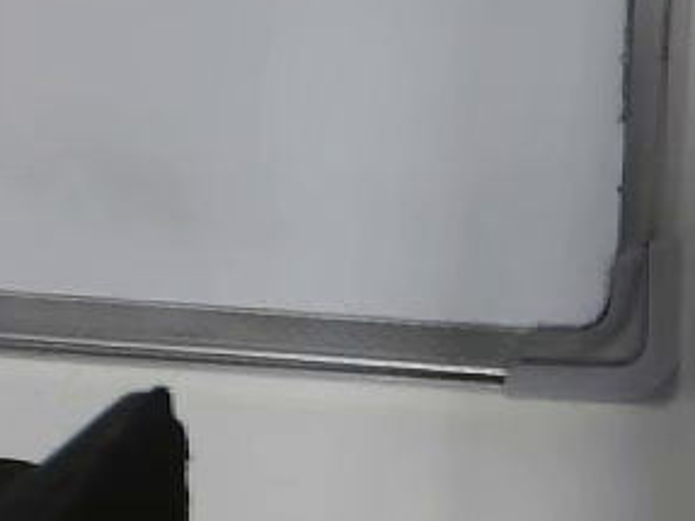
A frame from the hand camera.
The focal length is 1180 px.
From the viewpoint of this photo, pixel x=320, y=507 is 0.342 metres away.
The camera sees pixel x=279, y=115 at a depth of 0.364 metres.
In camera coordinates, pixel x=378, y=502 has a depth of 0.339 metres.
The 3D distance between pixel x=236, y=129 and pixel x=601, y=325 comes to 0.125 metres.
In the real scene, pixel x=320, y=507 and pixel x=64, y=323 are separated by 0.092 metres, point to point.
